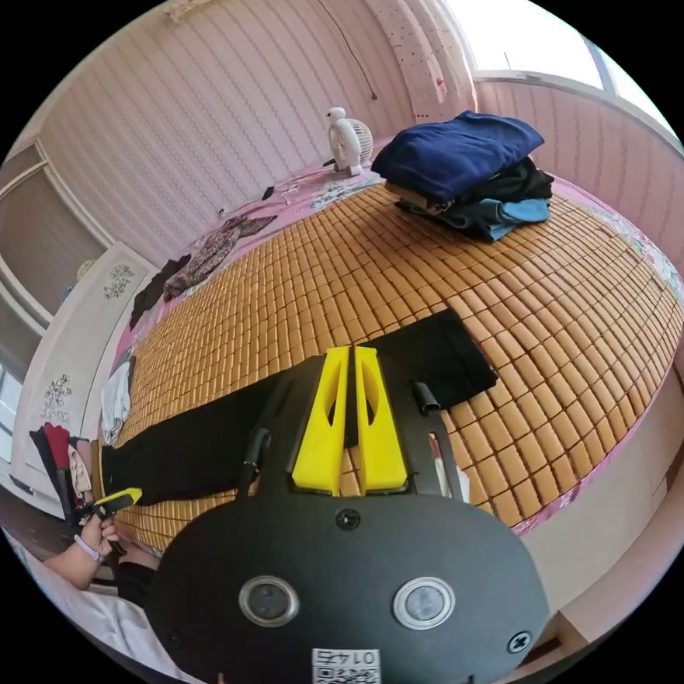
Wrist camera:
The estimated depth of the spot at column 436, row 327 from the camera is nine inches.
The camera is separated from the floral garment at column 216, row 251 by twenty-nine inches.
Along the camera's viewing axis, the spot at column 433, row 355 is nine inches out.
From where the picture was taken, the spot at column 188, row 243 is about fifty-three inches away.
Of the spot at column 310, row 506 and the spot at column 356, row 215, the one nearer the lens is the spot at column 310, row 506.
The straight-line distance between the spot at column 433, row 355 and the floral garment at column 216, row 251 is thirty-four inches.
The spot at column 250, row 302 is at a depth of seventeen inches.
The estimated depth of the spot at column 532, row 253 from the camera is nine inches.
